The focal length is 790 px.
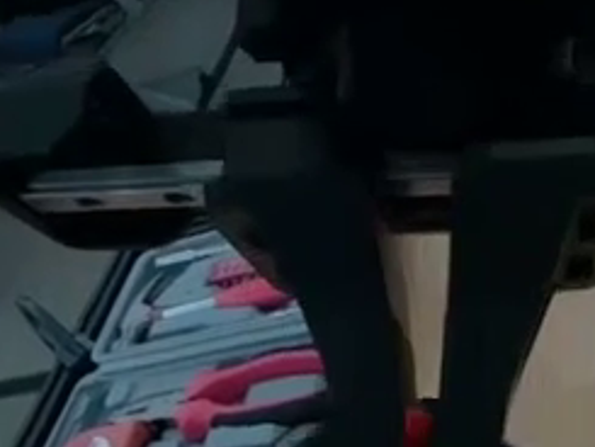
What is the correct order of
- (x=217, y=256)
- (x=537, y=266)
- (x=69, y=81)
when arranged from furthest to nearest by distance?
1. (x=217, y=256)
2. (x=69, y=81)
3. (x=537, y=266)

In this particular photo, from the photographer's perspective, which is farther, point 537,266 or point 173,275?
point 173,275

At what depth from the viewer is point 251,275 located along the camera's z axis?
530 mm

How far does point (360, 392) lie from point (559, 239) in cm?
4.2

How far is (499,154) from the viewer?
0.423ft

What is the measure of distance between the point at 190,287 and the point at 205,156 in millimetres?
400

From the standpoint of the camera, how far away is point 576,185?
12.4 centimetres

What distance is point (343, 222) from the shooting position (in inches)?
5.19

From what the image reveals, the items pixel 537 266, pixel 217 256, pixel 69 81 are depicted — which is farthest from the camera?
pixel 217 256

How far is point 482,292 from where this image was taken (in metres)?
0.129

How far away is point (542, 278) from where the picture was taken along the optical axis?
0.416 ft

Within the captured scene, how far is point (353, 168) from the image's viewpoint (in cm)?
13.6

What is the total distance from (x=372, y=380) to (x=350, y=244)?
0.024 metres

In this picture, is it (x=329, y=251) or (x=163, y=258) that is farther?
(x=163, y=258)

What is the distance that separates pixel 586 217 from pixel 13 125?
0.103 m

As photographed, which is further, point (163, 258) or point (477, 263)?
point (163, 258)

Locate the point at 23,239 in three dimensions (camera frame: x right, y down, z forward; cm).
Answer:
(-98.3, 6.2, 287.6)

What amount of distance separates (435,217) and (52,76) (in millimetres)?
76

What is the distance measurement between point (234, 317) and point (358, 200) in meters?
0.375

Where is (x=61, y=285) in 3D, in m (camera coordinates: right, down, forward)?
(-0.726, 0.196, 2.459)

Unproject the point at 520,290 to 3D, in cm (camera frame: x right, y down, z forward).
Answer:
(3.7, 1.1, 12.8)

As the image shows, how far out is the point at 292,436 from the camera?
15.35 inches

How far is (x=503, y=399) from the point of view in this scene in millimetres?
127
